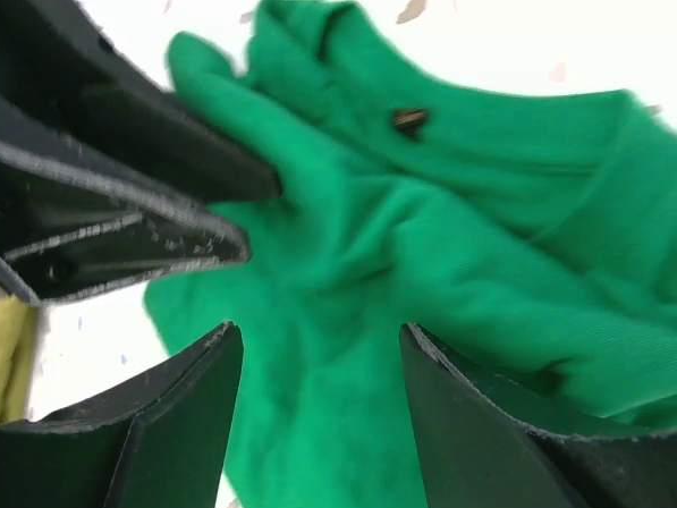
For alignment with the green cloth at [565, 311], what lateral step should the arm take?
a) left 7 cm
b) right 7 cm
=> b
